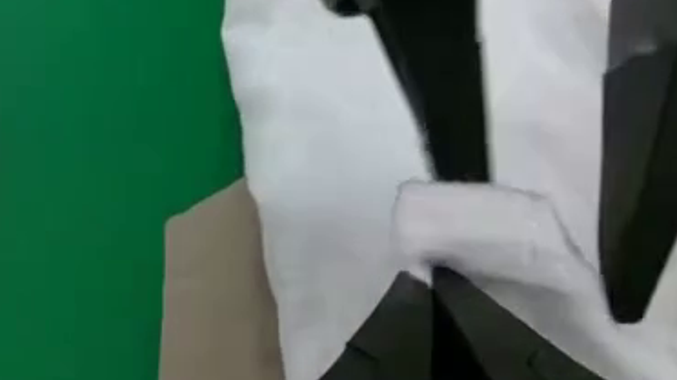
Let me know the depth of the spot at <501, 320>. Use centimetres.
8.2 cm
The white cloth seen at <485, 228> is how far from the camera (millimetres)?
110 mm
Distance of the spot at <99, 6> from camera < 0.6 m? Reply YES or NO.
YES
